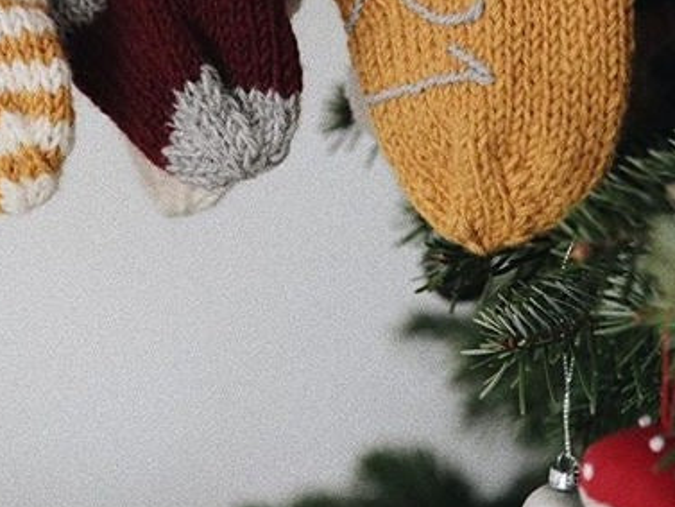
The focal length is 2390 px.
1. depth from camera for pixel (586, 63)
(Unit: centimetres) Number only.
66.6
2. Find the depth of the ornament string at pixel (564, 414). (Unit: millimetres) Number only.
703
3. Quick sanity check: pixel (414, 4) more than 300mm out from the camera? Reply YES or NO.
YES
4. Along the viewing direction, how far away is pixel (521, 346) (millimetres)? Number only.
697
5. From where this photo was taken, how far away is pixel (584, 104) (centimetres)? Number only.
66.6
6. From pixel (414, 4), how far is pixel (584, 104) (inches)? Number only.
2.3
